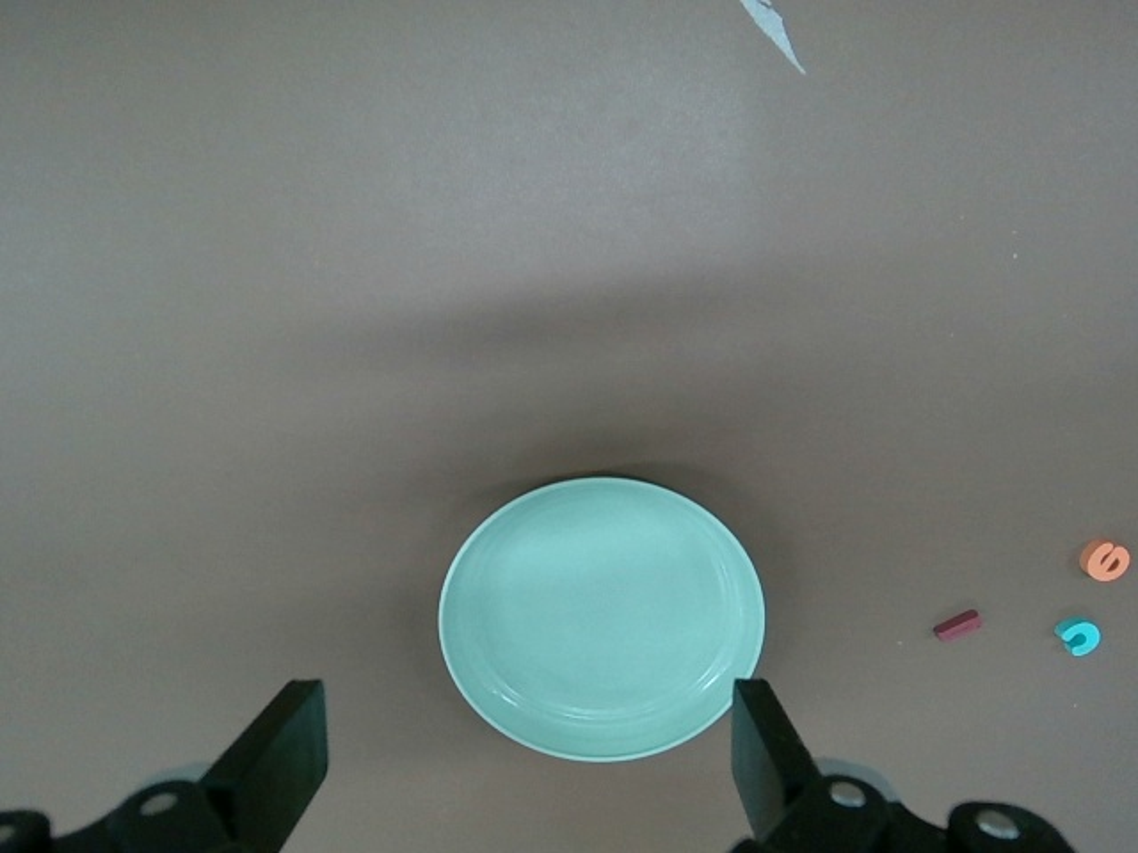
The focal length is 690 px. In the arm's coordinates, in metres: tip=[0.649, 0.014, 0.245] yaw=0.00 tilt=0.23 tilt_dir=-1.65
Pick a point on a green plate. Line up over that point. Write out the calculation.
Green plate: pixel (601, 612)
Spot straight below the gripper: (563, 405)
Error right in the picture ≈ 0.021 m
Error up in the picture ≈ -0.133 m
Picture right, in the arm's axes = (cos(yaw), sin(yaw)) = (cos(0.00), sin(0.00)) = (1.000, 0.000)
Picture up, in the arm's axes = (-sin(yaw), cos(yaw)) = (0.000, 1.000)
Move = error right × picture right + error up × picture up = 0.021 × (1.000, 0.000) + (-0.133) × (0.000, 1.000) = (0.021, -0.133) m
Goal = tip + move = (0.649, 0.014) + (0.021, -0.133) = (0.670, -0.119) m
Length of the move = √(0.021² + (-0.133)²) = 0.135 m
Lined up already (within 0.02 m)? 0.135 ≥ 0.02, so no
